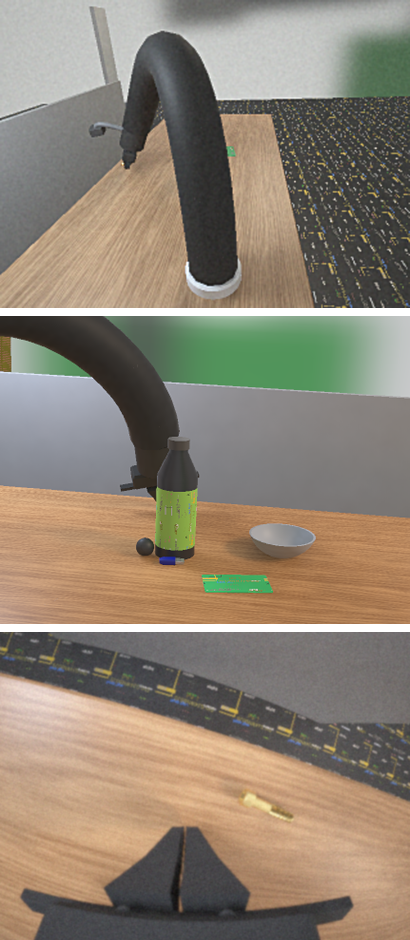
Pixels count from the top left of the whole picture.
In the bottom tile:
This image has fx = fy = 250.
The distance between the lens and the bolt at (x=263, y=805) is 0.130 m.
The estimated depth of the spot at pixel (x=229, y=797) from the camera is 0.133 m.
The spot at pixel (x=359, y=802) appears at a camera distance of 0.152 m.
